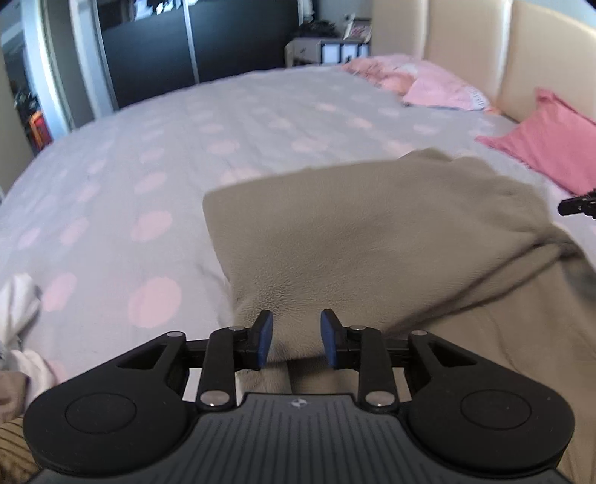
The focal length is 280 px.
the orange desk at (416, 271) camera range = not visible
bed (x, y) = (222, 122)
